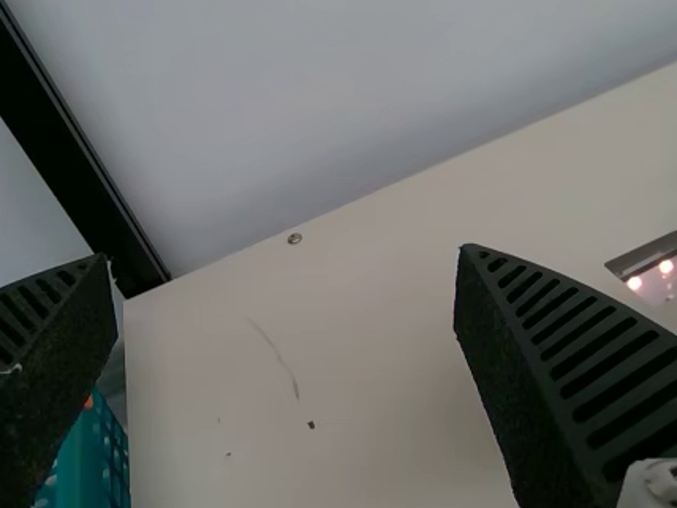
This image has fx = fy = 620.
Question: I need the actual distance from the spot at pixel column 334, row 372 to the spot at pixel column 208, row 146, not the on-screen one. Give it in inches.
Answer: Approx. 11in

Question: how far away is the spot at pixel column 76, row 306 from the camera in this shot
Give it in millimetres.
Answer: Approx. 115mm

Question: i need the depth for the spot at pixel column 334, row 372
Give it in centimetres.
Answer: Approx. 46cm

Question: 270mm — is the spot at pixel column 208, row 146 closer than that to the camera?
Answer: No

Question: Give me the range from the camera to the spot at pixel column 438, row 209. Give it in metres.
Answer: Approx. 0.57m

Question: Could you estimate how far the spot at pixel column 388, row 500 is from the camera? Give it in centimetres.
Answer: Approx. 37cm

